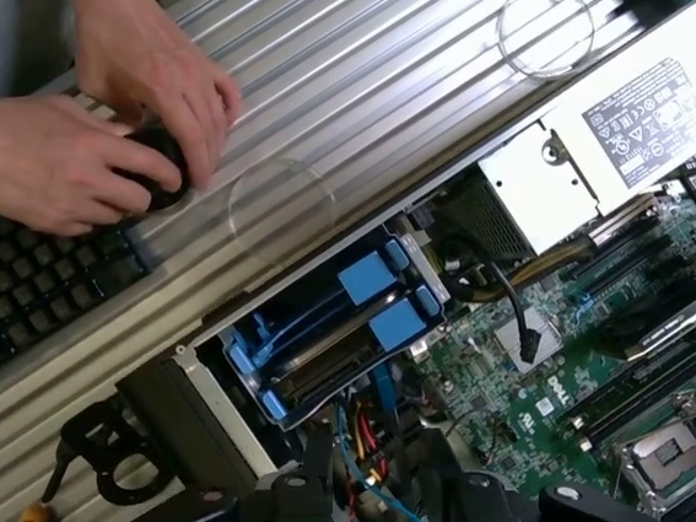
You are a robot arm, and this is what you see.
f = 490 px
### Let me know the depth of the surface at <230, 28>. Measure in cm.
43.1 centimetres

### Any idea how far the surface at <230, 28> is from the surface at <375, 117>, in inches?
6.0 inches

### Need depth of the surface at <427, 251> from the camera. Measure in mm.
339 millimetres

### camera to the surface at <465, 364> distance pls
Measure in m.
0.417 metres

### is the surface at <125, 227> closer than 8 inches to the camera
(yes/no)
no

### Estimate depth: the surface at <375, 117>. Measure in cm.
43.8 centimetres

